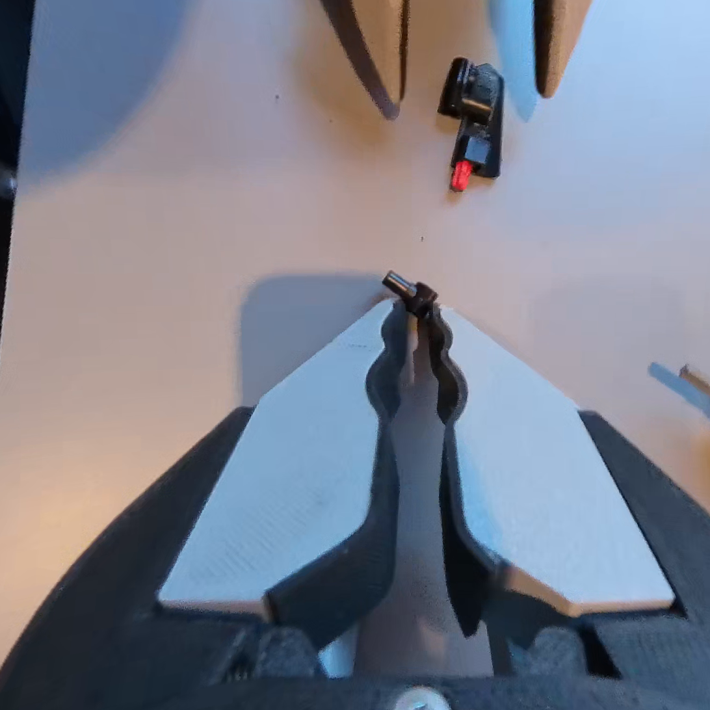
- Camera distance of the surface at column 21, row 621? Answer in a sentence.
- The surface at column 21, row 621 has a depth from the camera of 14.1 centimeters.
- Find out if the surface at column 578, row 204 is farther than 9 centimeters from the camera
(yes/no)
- Yes
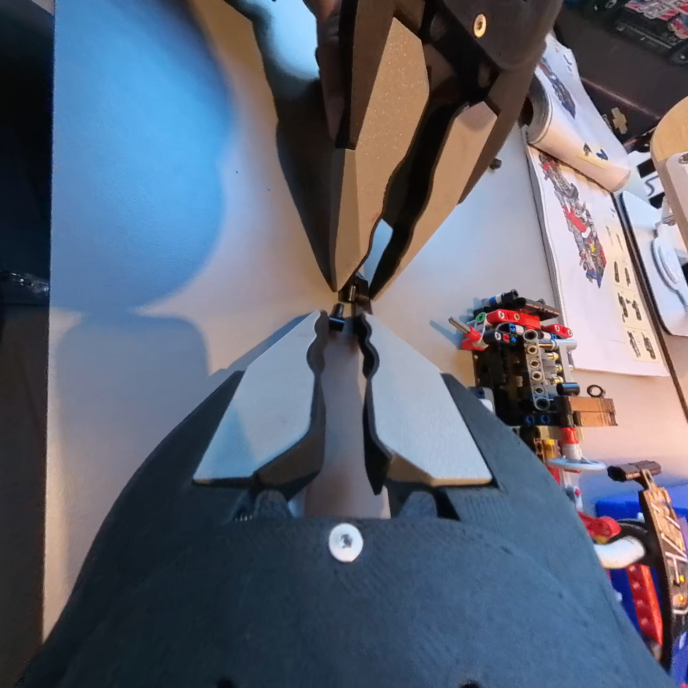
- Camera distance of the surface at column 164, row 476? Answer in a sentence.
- The surface at column 164, row 476 has a depth from the camera of 6.4 centimeters.
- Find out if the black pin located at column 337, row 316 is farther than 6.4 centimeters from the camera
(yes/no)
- Yes
